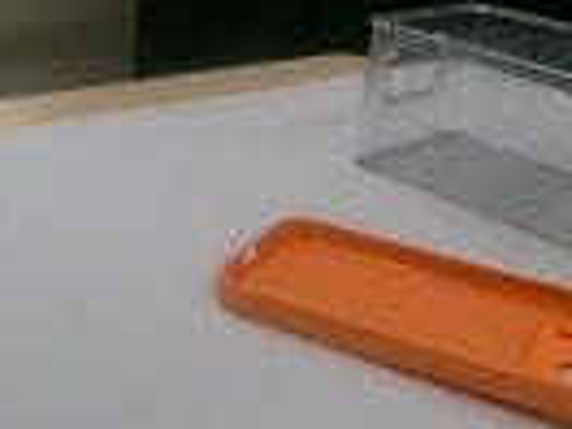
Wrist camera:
Question: Tell me the distance between the point at (517, 214) and the point at (110, 253). In cm, please. Just the number.
Answer: 19.2

Question: In terms of distance from the camera, does the point at (500, 413) exceed the point at (366, 288)?
Answer: No.

Question: Is the point at (530, 54) less than 40 centimeters away from where the picture was taken?
Answer: No.

Question: Which is farther from the spot the photo was taken from, the point at (517, 214) or the point at (223, 400)?
Answer: point at (517, 214)

Question: How far does the point at (110, 253) lie from the point of view of this shot, in cm? Just the number.
Answer: 36.9

Question: What is the depth value of the point at (392, 374), in cm? Just the number.
Answer: 31.7

